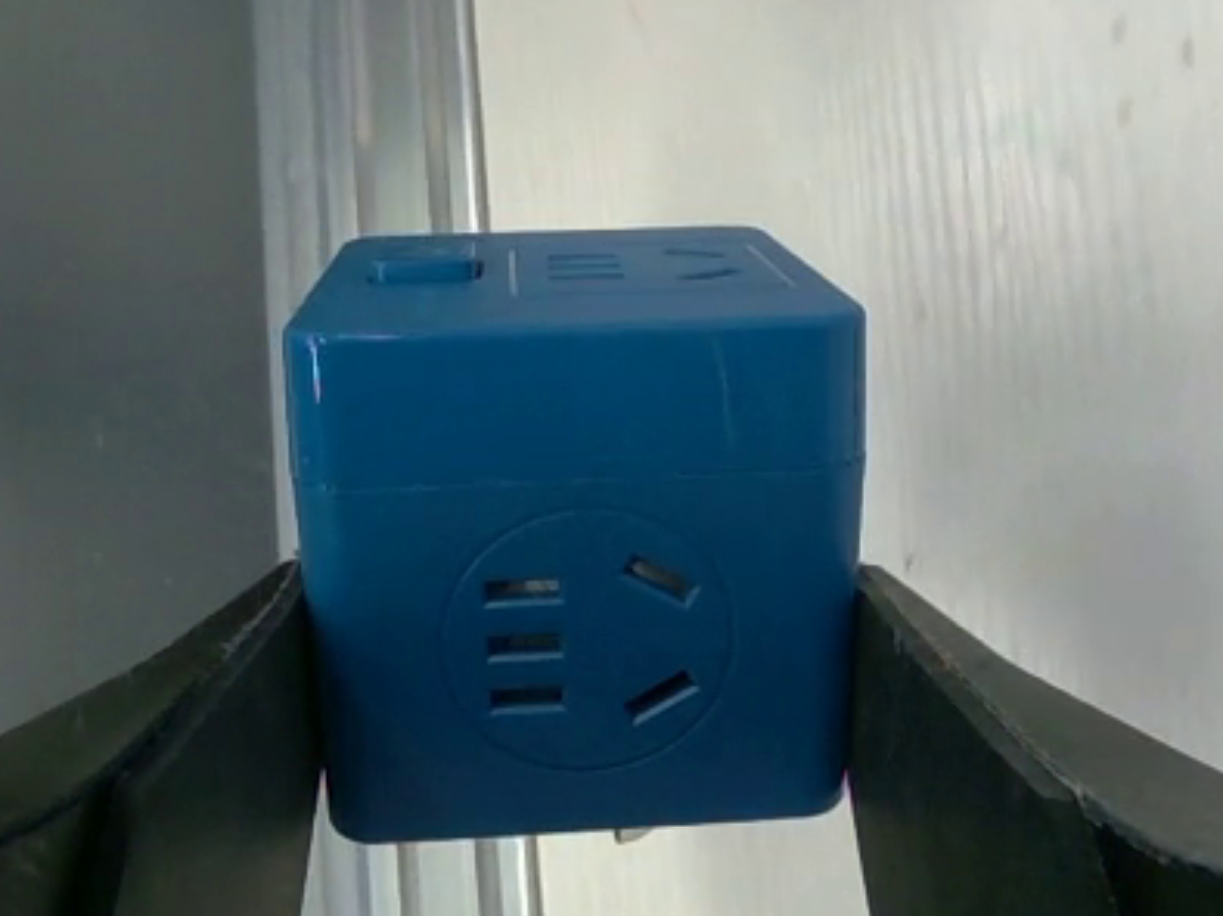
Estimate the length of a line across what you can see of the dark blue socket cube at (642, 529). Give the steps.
Actual size ≈ 5.9 cm
Opposite edges: (303, 543), (858, 521)
Size in pixels = √((858 - 303)² + (543 - 521)²) = 555 px
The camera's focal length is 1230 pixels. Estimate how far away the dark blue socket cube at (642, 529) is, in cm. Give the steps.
Distance from the camera = focal length × actual size / size in pixels = 1230 × 5.9 / 555 = 13.1 cm
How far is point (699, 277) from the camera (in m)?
0.141
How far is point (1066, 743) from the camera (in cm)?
9.0
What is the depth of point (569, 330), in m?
0.122
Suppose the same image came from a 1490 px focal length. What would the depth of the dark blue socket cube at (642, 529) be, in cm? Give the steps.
Distance from the camera = focal length × actual size / size in pixels = 1490 × 5.9 / 555 = 15.8 cm
